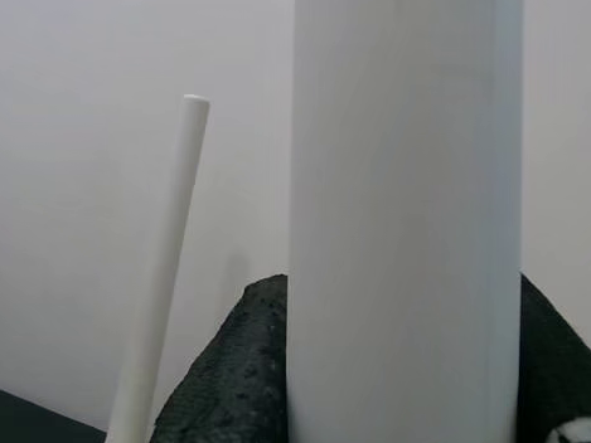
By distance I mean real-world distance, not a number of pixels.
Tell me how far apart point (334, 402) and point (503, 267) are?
27 mm

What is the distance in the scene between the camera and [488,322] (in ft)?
0.197

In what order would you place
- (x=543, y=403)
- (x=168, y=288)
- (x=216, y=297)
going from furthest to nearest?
(x=216, y=297) → (x=168, y=288) → (x=543, y=403)

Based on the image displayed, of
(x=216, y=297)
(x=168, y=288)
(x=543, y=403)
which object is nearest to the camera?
(x=543, y=403)

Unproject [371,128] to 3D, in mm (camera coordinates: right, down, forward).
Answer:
(9, -11, 60)

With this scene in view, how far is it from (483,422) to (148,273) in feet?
1.665

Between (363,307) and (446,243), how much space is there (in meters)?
0.012

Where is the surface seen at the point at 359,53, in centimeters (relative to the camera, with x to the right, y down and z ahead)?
(0.7, -2.0, 6.1)

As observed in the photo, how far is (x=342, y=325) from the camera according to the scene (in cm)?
6.1

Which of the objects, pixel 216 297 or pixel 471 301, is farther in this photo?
pixel 216 297

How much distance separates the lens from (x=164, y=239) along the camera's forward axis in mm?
532

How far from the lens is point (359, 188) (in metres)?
0.060

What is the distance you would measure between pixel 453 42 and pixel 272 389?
0.046m

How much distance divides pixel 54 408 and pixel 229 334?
2.362 ft

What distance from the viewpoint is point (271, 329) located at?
0.230ft

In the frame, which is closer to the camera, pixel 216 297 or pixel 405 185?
pixel 405 185

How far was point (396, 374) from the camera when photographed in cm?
5.9

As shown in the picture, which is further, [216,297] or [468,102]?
[216,297]

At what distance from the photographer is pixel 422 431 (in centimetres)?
5.8

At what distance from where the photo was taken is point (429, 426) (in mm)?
58

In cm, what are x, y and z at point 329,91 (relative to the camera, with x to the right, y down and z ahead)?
(0.4, -1.6, 6.3)

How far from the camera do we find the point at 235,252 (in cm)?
65.6
